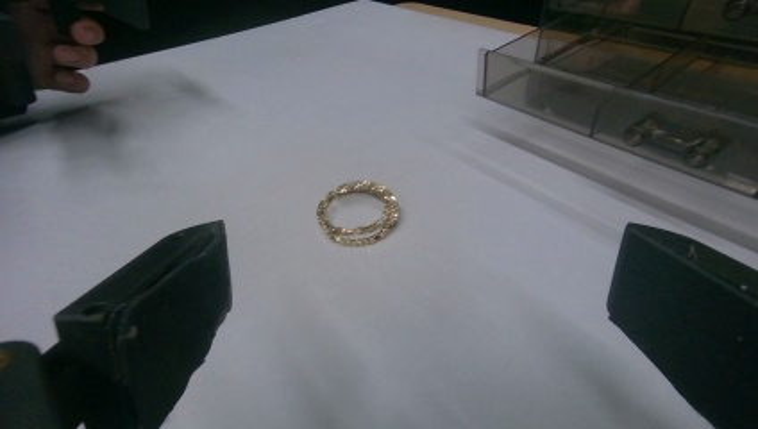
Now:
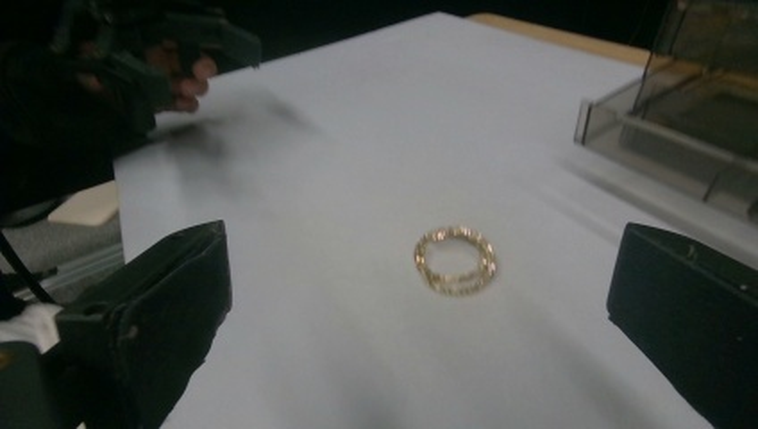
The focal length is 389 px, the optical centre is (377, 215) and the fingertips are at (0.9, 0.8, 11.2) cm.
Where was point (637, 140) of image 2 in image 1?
[540, 94]
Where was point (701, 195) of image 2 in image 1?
[588, 131]
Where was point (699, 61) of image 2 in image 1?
[589, 20]
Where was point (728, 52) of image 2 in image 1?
[615, 8]
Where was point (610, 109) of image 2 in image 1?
[509, 56]
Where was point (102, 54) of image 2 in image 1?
out of view
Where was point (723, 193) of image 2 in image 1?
[605, 126]
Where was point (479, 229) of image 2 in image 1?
[383, 182]
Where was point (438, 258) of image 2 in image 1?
[341, 212]
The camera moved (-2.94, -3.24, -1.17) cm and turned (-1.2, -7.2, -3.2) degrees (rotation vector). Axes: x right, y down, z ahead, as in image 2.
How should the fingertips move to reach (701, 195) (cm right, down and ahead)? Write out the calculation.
In image 1: (588, 131)
Lens distortion: small
With the camera's turn undone = (588, 131) rotated by (1.2, 7.2, 3.2) degrees = (663, 129)
Shift in y = 129 - 195 = -66 px
Pixels from centre = 129 - 215 = -86 px
Depth = (focal length · move down - pixels from centre · move ahead) / shift = (389 · (-3.24) - (-86) · (-1.17)) / (-66) = (-1260.36 - 100.62) / (-66) = -1360.98 / (-66) = 20.6 cm
Right of the camera ≈ 17.4 cm
Down from the camera ≈ -1.1 cm
From the fingertips = (right, down, depth) - fingertips = (17.4, -1.1, 20.6) - (0.9, 0.8, 11.2) = (16.5, -1.9, 9.4) cm
Between the fingers? no
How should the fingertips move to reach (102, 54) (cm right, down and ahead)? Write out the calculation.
In image 1: out of view, so can't triangulate
Depth ≈ 25.8 cm
Right of the camera ≈ -18.4 cm
Down from the camera ≈ -10.8 cm
From the fingertips = (right, down, depth) - fingertips = (-18.4, -10.8, 25.8) - (0.9, 0.8, 11.2) = (-19.3, -11.6, 14.6) cm
Between the fingers? no
